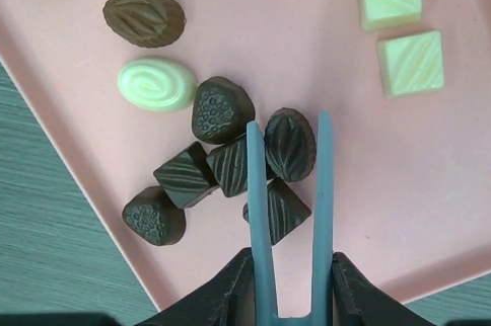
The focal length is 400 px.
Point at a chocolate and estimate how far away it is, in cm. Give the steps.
Pixel: (148, 19)
Endpoints: (102, 11), (183, 26)
Size in the image = √((183 - 102)² + (26 - 11)²) = 82 px
True size ≈ 3.6 cm
Distance from the camera = focal length · true size / size in the image = 400 · 3.6 / 82 = 17.6 cm
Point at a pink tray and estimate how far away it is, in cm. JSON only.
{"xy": [452, 191], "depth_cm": 19.6}
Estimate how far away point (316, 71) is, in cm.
18.9
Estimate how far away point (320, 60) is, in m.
0.19
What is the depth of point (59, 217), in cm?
23.2
